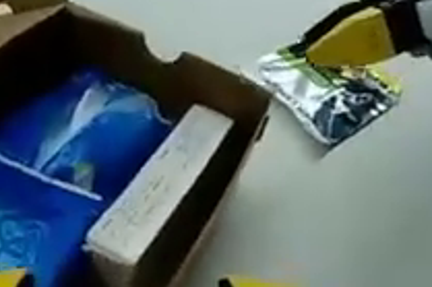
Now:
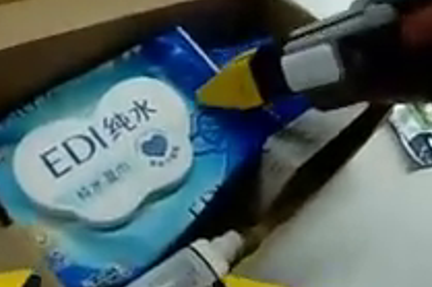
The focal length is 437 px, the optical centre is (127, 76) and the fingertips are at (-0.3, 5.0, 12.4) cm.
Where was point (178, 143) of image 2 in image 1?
out of view
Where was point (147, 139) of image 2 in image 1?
out of view
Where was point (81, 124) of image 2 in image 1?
out of view
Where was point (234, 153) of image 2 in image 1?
[50, 260]
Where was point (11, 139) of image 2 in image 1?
out of view
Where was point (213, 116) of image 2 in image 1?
[14, 219]
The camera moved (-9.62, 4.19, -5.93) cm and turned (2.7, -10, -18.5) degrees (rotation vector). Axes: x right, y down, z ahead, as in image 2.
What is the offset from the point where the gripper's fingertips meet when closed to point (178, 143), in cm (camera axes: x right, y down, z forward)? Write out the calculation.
Match in image 1: out of view, so can't triangulate
Estimated depth: about 25.0 cm
Right of the camera = (x - centre x) * depth / focal length = (178 - 127) * 25.0 / 437 = 2.9 cm
Down from the camera = (y - centre y) * depth / focal length = (143 - 76) * 25.0 / 437 = 3.8 cm
From the fingertips = (right, down, depth) - fingertips = (2.9, 3.8, 25.0) - (-0.3, 5.0, 12.4) = (3.2, -1.2, 12.6) cm
Between the fingers? no
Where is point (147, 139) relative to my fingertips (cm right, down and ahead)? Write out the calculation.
Match in image 1: out of view, so can't triangulate
Estimated depth: about 24.9 cm
Right of the camera = (x - centre x) * depth / focal length = (147 - 127) * 24.9 / 437 = 1.1 cm
Down from the camera = (y - centre y) * depth / focal length = (139 - 76) * 24.9 / 437 = 3.6 cm
From the fingertips = (right, down, depth) - fingertips = (1.1, 3.6, 24.9) - (-0.3, 5.0, 12.4) = (1.4, -1.4, 12.5) cm
Between the fingers? no
